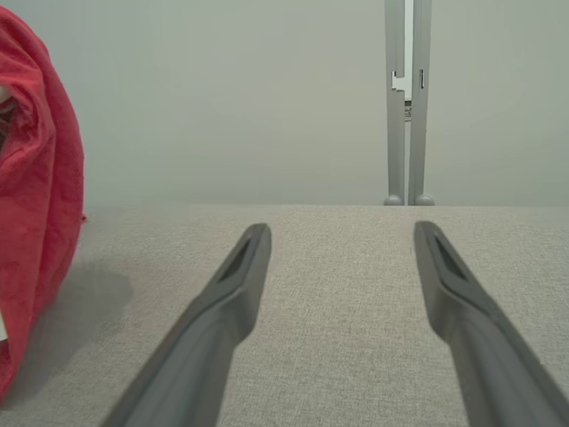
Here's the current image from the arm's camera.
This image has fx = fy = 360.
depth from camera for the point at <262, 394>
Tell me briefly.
Looks like 0.244m.
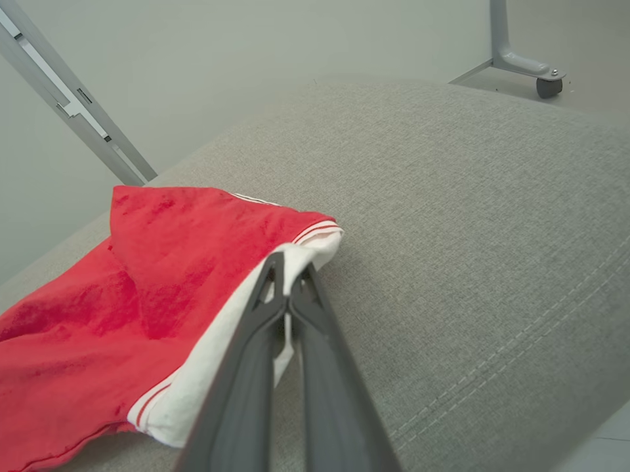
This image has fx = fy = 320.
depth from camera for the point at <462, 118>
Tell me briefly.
Looks like 0.302m.
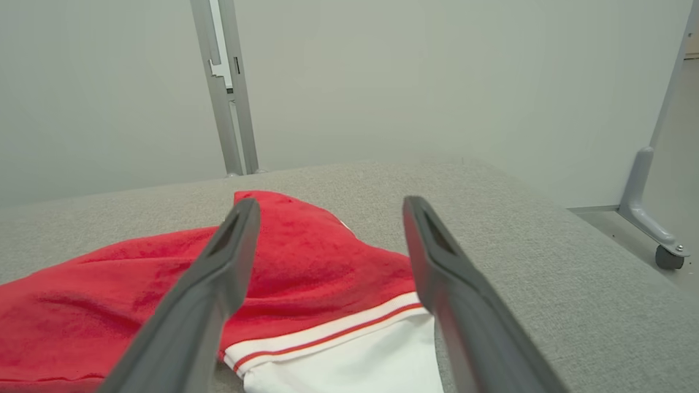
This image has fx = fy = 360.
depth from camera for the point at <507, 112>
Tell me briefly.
Looks like 0.857m.
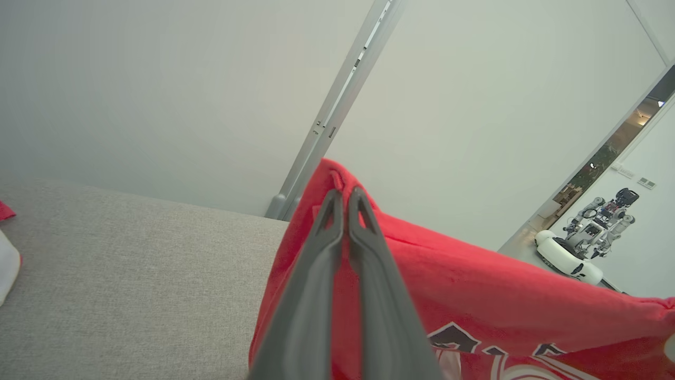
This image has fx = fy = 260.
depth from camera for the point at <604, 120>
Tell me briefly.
Looks like 0.919m.
